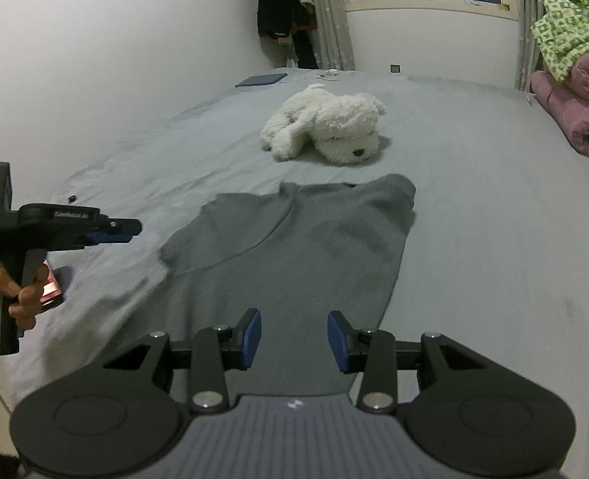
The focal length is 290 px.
- farther from camera: the point at (79,348) or the point at (254,44)?
- the point at (254,44)
- What's the depth of the point at (223,56) in this frame, in centimetres?
- 183.7 centimetres
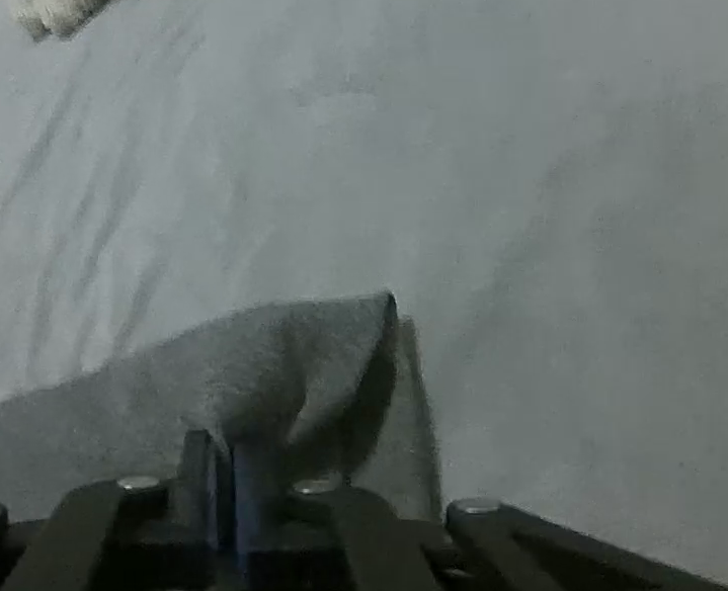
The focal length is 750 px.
- farther from camera: the point at (534,551) or the point at (713,59)?
- the point at (713,59)
- What's the depth of the point at (357,143) in this frame, in centimetres?
- 26.6 centimetres
